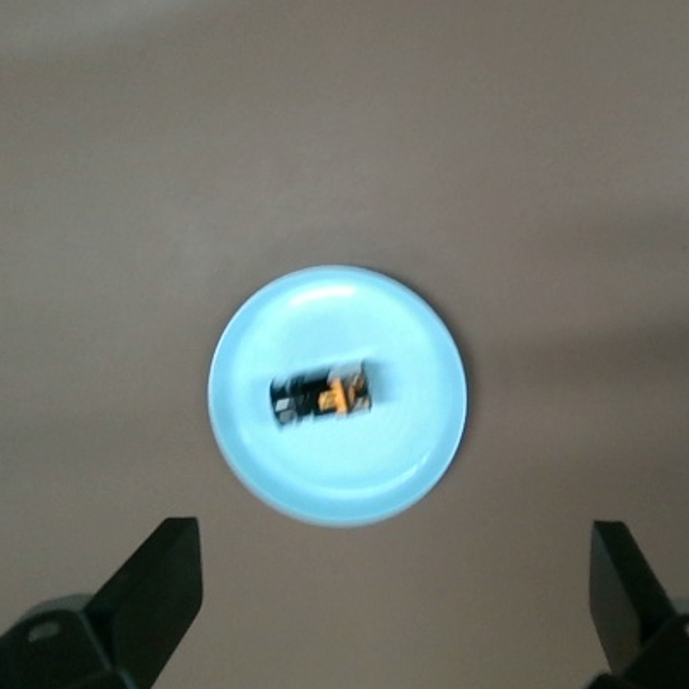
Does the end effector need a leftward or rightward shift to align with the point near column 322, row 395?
left
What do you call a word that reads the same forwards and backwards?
A word that reads the same in both directions is called a palindrome.
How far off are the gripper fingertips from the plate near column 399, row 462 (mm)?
322 millimetres
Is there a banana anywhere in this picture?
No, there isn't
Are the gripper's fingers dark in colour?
Yes, they're black
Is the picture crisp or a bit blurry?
A bit blurry
